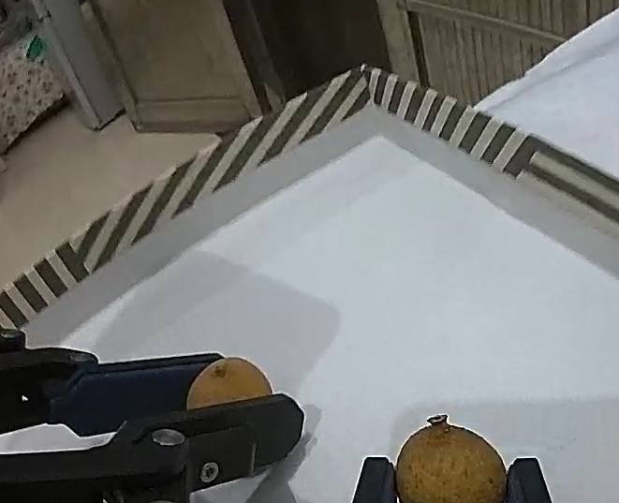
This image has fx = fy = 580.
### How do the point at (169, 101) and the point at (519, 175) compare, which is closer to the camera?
the point at (519, 175)

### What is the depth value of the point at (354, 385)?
about 16.8 centimetres

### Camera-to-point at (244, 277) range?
about 22.0 centimetres

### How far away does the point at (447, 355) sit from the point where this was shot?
about 16.6 centimetres

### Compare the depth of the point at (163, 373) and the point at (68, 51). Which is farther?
the point at (68, 51)

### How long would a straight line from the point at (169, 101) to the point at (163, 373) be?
about 220.8 centimetres

